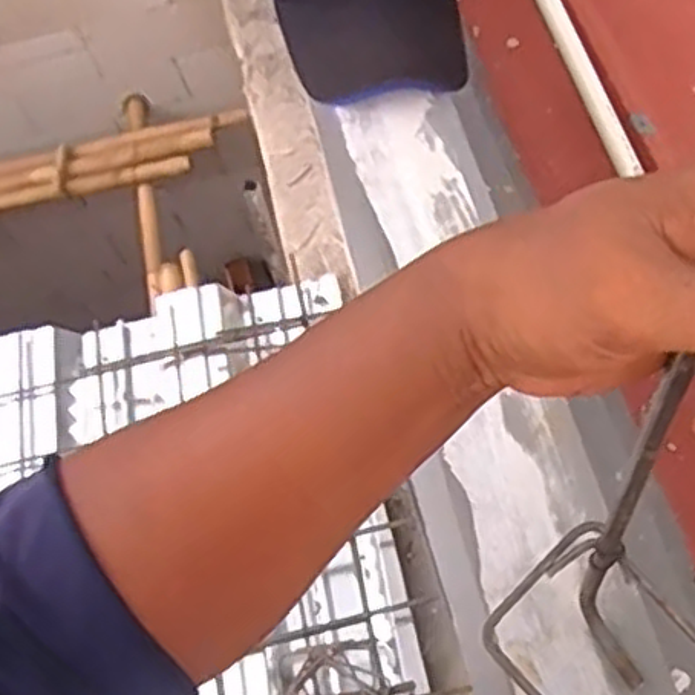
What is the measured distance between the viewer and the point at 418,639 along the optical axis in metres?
1.474

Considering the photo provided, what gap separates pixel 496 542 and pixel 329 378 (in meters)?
0.284

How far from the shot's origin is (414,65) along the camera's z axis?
0.770 meters

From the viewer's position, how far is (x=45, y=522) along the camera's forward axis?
299mm

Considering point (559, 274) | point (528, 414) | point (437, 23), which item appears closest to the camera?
point (559, 274)

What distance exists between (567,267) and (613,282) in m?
0.015

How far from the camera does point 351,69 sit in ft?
2.554

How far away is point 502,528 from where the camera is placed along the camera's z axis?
527mm

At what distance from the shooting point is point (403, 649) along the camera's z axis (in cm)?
147.7

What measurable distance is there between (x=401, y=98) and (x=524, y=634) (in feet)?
1.418

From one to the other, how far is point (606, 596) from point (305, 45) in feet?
1.689

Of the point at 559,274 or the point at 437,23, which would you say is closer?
the point at 559,274

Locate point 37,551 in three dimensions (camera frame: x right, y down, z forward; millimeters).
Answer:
(-95, 65, 294)

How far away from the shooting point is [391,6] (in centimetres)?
76.6

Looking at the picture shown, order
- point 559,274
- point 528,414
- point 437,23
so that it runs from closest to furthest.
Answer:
point 559,274 → point 528,414 → point 437,23

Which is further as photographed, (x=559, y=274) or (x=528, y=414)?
(x=528, y=414)

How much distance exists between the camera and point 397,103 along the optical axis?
0.730 metres

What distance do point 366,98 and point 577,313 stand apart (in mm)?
529

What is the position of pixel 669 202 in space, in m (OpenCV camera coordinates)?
(0.084, -0.037, 0.228)

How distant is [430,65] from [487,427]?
1.143ft

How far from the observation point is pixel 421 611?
149.6 cm

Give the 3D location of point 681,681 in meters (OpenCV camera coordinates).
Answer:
(0.280, 0.280, 0.688)
